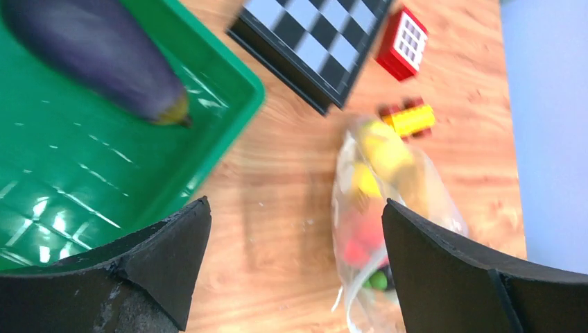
If x were measured rightward from the left edge, which of the eggplant seen at column 84, row 35 and the image centre would have the higher x, the object or the centre?
The centre

Rotating the image by a half turn, which half holds the bag seen at column 386, row 170, right or left?
Left

